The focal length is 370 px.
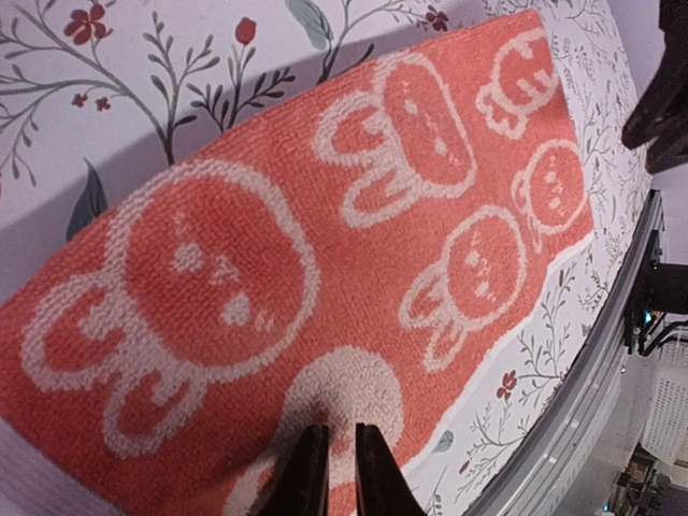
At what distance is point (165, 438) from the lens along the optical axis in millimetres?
73

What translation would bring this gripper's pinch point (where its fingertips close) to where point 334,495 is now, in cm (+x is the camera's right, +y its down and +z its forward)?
(-0.2, 2.8, 1.0)

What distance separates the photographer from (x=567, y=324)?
0.21m

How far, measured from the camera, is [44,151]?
0.07 meters

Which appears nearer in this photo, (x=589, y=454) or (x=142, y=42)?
(x=142, y=42)

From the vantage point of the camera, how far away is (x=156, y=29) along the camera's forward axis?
79 mm

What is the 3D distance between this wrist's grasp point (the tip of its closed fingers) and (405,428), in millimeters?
34

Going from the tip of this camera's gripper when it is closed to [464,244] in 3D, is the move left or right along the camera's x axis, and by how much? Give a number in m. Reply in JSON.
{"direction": "right", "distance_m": 0.044}

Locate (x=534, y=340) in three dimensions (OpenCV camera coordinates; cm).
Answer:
(11.2, 5.0, 18.8)

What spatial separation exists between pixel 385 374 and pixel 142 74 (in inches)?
4.40

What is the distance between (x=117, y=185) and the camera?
78mm

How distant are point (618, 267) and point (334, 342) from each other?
0.33 m

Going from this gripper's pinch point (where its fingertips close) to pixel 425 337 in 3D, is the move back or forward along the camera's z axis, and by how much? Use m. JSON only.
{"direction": "forward", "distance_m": 0.025}

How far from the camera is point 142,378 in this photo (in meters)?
0.07

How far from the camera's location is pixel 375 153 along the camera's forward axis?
0.10 meters

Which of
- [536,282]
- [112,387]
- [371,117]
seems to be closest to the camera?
[112,387]

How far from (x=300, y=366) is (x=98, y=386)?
5.1 centimetres

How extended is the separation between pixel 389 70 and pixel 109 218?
8.6 cm

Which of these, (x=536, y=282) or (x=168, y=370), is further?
(x=536, y=282)

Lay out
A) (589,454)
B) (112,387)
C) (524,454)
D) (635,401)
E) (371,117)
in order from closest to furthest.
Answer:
1. (112,387)
2. (371,117)
3. (524,454)
4. (589,454)
5. (635,401)

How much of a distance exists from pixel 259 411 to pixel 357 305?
40mm

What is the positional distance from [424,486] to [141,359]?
0.461 feet

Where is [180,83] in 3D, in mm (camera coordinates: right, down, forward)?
(-43, -45, 84)

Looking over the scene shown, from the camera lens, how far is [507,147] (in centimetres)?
14.4

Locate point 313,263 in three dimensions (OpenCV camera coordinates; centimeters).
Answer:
(-0.7, 0.3, 9.4)

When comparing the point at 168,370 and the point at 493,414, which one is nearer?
the point at 168,370

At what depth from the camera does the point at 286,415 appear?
0.09 meters
